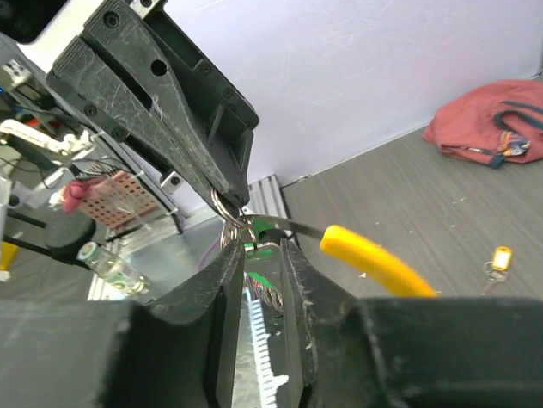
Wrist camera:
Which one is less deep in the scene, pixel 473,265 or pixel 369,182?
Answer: Pixel 473,265 sits closer.
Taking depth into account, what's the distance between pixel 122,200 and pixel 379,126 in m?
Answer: My estimate is 0.713 metres.
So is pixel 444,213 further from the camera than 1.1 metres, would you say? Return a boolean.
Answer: false
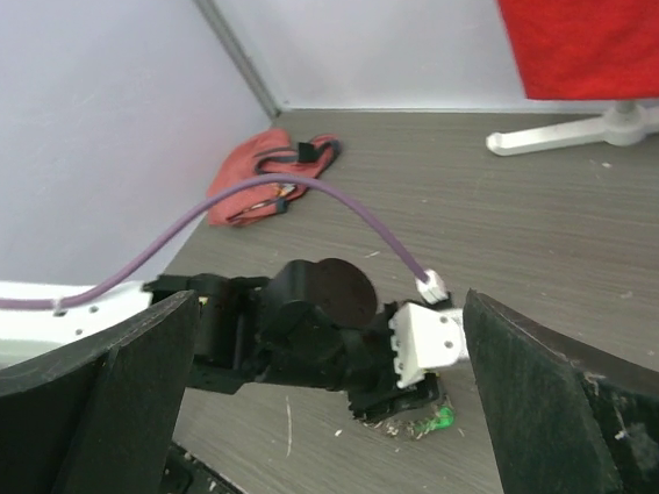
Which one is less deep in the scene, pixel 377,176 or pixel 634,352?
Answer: Pixel 634,352 sits closer.
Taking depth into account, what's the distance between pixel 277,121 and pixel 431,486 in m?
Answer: My estimate is 0.841 metres.
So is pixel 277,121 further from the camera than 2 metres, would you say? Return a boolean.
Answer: false
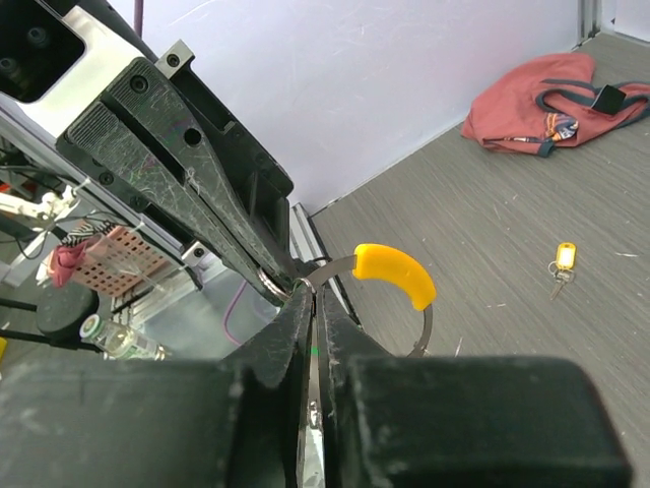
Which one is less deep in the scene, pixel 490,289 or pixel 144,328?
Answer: Pixel 490,289 sits closer.
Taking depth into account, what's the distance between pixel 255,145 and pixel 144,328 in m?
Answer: My estimate is 0.850 metres.
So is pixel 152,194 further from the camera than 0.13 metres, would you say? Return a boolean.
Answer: true
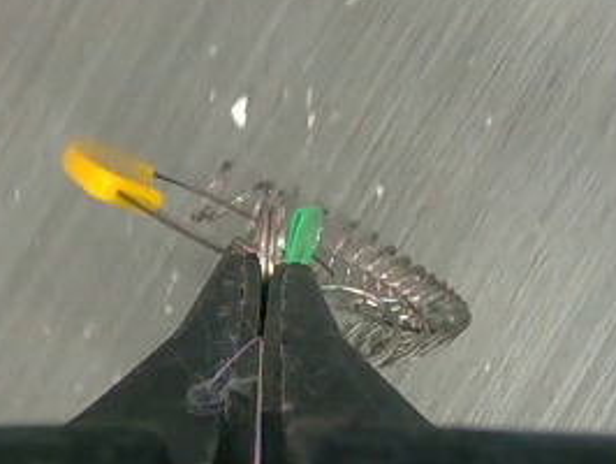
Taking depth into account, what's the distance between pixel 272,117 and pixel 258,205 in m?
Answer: My estimate is 0.035 metres.
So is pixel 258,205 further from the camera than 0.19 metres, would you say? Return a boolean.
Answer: true
